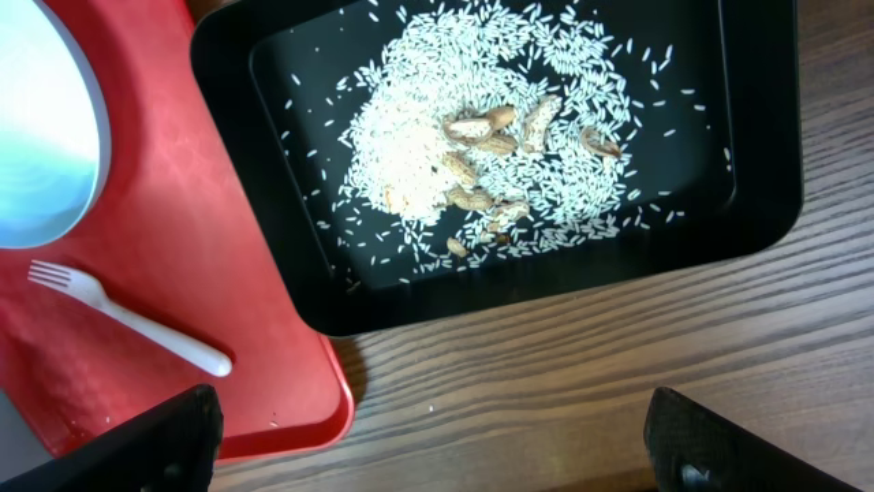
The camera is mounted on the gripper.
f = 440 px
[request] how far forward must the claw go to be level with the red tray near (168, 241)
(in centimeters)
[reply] 20.6
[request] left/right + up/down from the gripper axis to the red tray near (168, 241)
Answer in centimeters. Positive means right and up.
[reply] [-18.5, -5.3]
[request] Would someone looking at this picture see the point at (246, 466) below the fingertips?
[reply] yes
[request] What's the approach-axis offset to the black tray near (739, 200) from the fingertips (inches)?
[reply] 6.2
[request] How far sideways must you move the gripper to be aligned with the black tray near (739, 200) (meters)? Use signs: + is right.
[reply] +0.167
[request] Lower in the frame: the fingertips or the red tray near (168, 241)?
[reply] the fingertips
